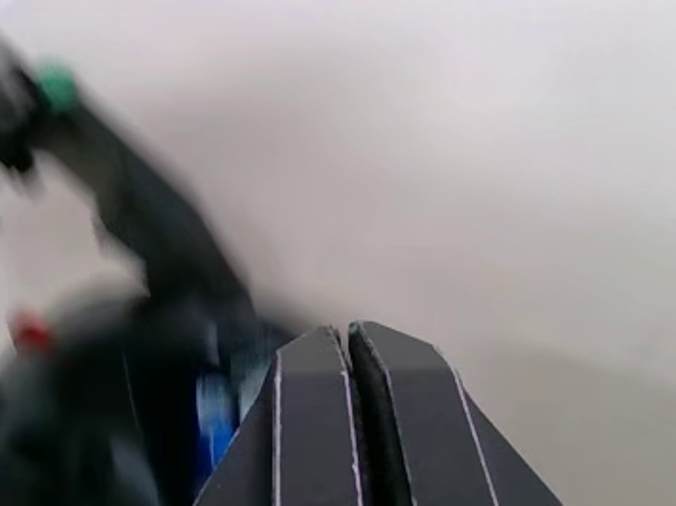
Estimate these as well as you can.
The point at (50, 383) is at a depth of 15.1 cm.
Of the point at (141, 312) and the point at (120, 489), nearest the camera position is the point at (120, 489).
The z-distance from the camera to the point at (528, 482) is 6.6 cm.
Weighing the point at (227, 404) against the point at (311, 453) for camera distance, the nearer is the point at (311, 453).
